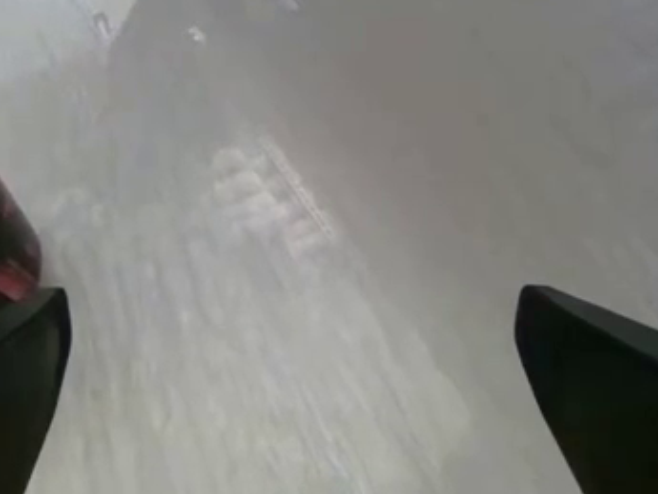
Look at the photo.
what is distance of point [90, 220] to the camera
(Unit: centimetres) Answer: 21.6 centimetres
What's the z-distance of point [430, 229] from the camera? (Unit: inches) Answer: 8.4 inches
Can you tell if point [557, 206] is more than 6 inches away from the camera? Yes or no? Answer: yes
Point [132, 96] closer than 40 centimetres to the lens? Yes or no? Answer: yes
